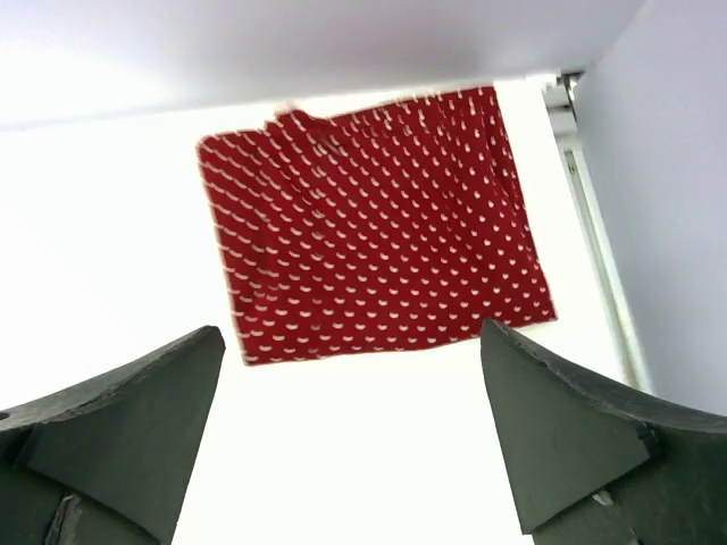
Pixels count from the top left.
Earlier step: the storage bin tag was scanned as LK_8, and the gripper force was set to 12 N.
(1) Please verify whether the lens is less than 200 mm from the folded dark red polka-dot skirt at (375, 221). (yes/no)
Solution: No.
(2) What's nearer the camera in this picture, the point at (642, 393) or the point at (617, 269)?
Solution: The point at (642, 393).
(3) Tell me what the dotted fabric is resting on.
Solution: A white surface
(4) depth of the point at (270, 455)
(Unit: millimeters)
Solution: ~324 mm.
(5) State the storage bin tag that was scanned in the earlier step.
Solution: The storage bin tag was scanned as LK_8.
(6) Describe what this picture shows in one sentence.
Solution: A dark red cloth with light dots lies on a white surface between two dark gripper fingers, with pale grey panels along the top and right.
